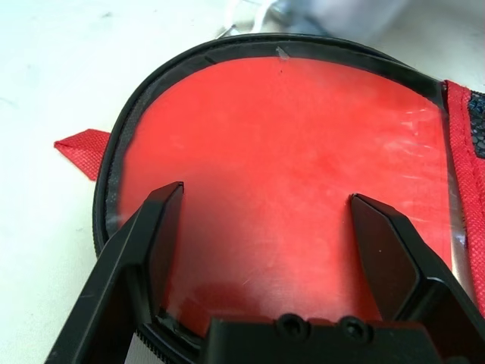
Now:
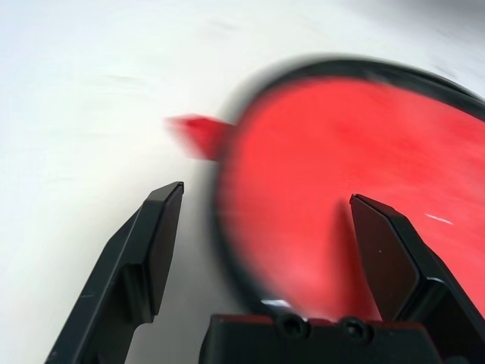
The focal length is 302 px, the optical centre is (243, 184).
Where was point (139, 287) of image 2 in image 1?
on the gripper
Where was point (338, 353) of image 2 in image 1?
on the gripper
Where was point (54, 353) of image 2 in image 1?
on the gripper
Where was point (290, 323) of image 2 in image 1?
on the gripper
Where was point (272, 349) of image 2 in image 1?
on the gripper
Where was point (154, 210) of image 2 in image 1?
on the gripper
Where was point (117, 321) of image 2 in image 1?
on the gripper
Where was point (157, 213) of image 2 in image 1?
on the gripper
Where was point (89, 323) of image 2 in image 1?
on the gripper
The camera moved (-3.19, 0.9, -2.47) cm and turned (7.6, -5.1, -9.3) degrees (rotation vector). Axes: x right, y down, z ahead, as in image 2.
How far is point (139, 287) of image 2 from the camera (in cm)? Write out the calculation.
Match in image 1: it moves with the camera, so can't triangulate
Depth by eye ≈ 8.3 cm
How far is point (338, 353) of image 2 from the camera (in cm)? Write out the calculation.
Match in image 1: it moves with the camera, so can't triangulate
Depth by eye ≈ 5.7 cm
